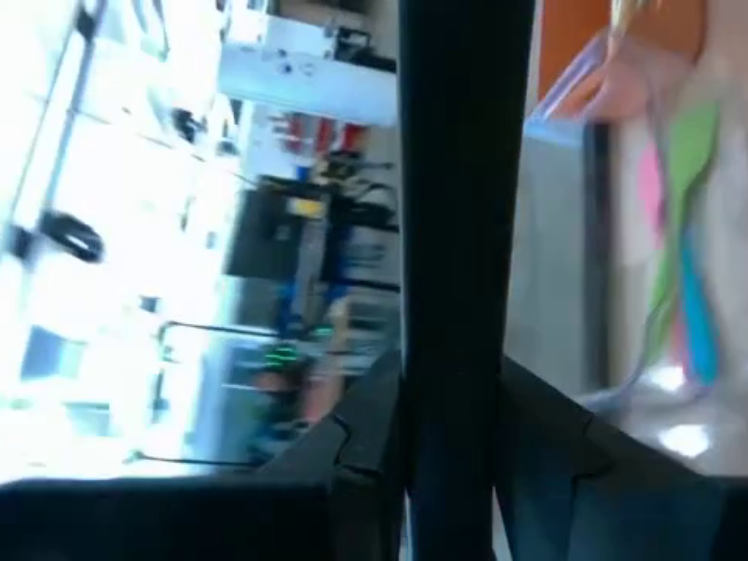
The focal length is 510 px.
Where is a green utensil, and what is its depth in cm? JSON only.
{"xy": [692, 137], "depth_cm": 38.7}
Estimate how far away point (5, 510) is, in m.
0.036
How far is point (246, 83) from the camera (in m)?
4.605
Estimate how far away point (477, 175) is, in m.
0.074
